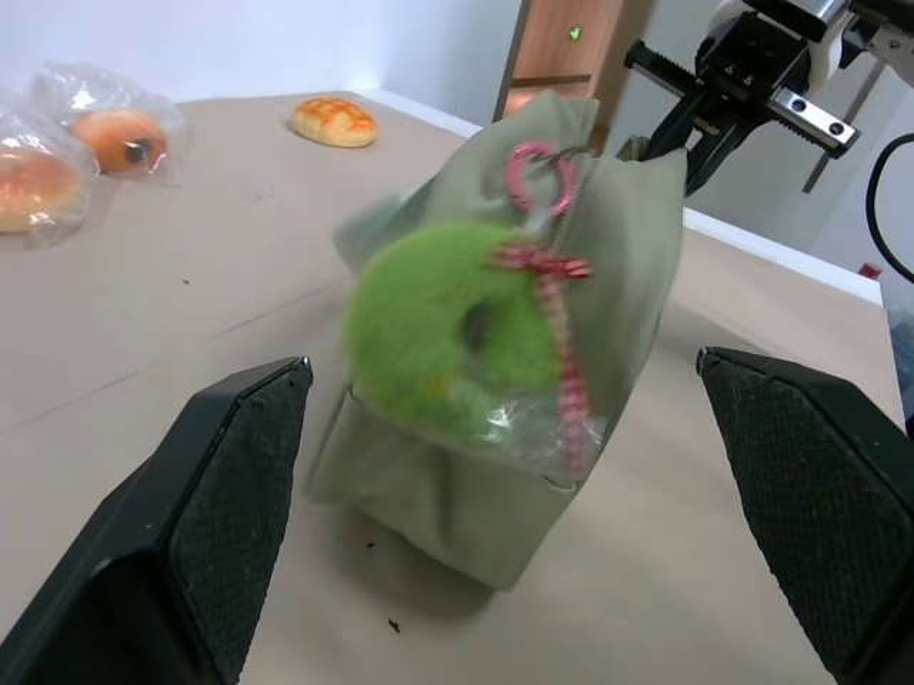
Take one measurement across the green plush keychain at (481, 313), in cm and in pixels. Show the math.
Actual span ≈ 5.6 cm
Edges: (346, 326), (563, 306)
Span in the image = √((563 − 346)² + (326 − 306)²) = 218 px
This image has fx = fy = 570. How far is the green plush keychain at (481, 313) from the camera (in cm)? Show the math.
Depth = focal length × actual span / span in the image = 570 × 5.6 / 218 = 14.6 cm
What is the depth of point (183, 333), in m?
0.314
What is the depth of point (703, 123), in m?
0.295
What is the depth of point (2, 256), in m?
0.334
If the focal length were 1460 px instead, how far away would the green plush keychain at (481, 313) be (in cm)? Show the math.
Depth = focal length × actual span / span in the image = 1460 × 5.6 / 218 = 37.5 cm
